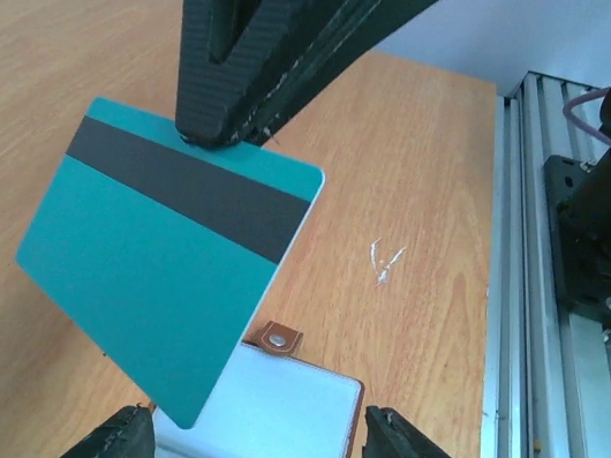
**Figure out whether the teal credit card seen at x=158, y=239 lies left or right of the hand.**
Left.

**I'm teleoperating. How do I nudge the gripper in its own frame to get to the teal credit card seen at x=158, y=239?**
0.9 inches to the left, 1.4 inches up, 0.8 inches forward.

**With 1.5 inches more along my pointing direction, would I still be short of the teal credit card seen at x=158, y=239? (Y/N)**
N.

